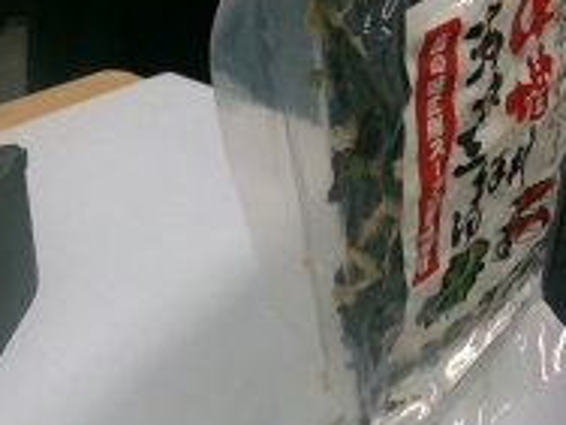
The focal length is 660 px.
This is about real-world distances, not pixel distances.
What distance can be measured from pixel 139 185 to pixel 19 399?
21.5 cm

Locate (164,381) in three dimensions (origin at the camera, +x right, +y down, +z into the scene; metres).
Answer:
(-0.061, 0.085, 0.329)

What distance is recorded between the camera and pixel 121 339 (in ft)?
1.143

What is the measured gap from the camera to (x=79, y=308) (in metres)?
0.362

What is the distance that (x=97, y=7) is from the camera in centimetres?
142.9

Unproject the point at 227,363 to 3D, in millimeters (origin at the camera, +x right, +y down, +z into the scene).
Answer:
(-30, 80, 347)

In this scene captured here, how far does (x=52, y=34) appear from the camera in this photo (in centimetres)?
149.0

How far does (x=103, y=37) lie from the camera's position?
57.43 inches

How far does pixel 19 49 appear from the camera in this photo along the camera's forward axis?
2.414m

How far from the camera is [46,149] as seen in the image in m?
0.510

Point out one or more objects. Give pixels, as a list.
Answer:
- bag [422,143]

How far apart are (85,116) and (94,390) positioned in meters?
0.321

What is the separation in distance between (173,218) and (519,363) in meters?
0.240

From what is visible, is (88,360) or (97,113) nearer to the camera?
(88,360)

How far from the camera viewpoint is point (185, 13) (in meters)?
1.378

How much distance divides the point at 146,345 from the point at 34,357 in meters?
0.057

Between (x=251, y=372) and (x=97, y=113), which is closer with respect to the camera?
(x=251, y=372)

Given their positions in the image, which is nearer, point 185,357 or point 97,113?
point 185,357
